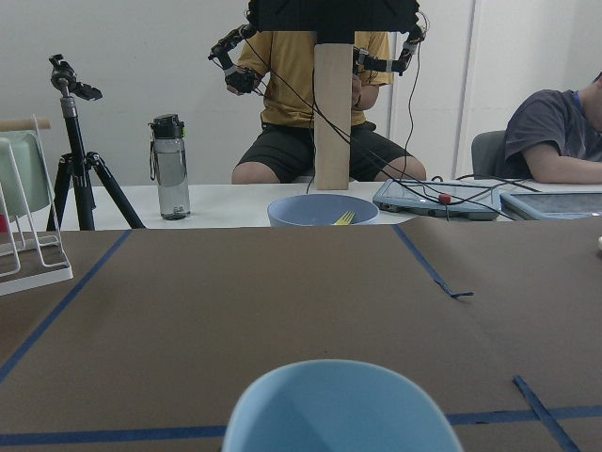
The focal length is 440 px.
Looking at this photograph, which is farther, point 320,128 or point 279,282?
point 320,128

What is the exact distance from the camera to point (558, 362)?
35.9 centimetres

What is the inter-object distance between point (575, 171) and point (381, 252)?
1.03 meters

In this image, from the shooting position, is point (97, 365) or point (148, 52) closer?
point (97, 365)

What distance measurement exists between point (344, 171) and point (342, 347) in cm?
90.5

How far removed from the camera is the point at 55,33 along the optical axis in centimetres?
217.4

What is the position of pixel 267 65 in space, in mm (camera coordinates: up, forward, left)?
(631, 1696, 131)

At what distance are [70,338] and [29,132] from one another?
24.9 cm

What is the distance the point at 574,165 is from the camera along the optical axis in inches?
51.31

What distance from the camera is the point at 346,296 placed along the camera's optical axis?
465 mm

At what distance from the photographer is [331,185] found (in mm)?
1256

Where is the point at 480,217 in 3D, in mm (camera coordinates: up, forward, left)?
(24, 996, -407)

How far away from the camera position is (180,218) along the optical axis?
1.02m

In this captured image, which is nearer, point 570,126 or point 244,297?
point 244,297

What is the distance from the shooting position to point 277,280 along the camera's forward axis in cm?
50.0

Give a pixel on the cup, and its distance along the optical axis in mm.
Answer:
(338, 411), 196 mm

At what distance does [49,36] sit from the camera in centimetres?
217.5

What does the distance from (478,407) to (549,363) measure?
0.299 ft
